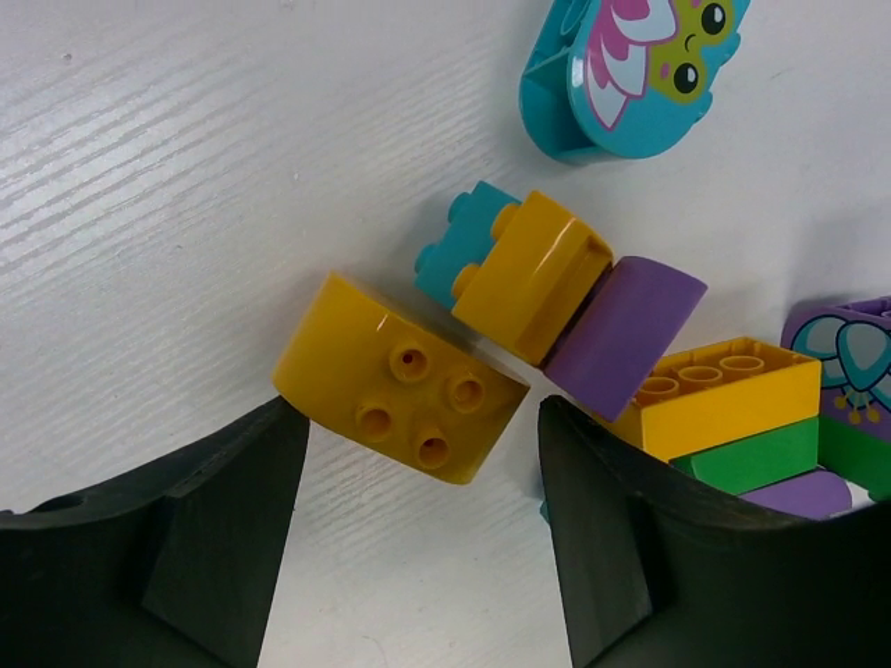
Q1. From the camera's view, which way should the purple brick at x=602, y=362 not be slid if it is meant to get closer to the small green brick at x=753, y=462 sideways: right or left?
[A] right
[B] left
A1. B

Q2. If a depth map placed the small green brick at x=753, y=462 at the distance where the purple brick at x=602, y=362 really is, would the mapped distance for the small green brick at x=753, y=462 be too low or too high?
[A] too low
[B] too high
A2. A

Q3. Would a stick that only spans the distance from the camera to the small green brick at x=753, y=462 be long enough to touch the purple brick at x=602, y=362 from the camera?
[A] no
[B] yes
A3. B

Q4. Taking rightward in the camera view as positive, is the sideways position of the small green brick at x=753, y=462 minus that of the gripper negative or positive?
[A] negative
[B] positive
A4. B

